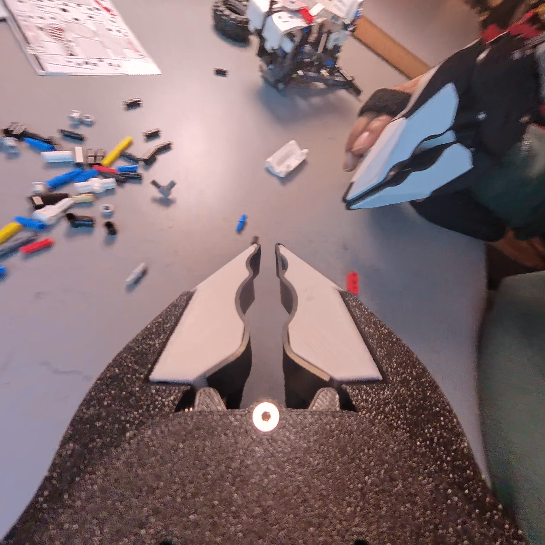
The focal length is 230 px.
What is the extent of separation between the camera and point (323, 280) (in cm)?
10.4

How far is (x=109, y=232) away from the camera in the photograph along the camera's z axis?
0.17m

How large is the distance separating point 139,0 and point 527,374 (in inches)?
23.40

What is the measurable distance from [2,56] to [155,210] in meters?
0.19

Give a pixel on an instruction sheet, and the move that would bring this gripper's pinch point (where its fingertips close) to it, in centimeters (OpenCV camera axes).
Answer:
[79,35], offset (-19.5, -22.5, 7.9)

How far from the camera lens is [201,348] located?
0.238 feet

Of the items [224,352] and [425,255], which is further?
[425,255]

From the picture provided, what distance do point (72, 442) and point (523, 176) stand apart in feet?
1.43

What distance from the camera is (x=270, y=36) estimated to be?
0.819 ft

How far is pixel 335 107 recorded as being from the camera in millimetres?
352

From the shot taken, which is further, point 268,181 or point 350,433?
point 268,181

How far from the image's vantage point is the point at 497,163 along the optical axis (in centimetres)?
18.4

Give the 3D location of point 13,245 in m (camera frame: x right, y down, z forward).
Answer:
(-0.162, -0.017, 0.143)

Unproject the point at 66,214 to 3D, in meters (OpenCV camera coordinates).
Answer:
(-0.141, -0.040, 0.157)

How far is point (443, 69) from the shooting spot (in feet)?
0.50

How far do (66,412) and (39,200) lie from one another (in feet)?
0.45

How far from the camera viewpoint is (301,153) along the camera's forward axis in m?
0.27

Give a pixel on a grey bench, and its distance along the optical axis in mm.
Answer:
(295, 176), 260 mm

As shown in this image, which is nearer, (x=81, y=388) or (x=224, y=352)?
(x=224, y=352)
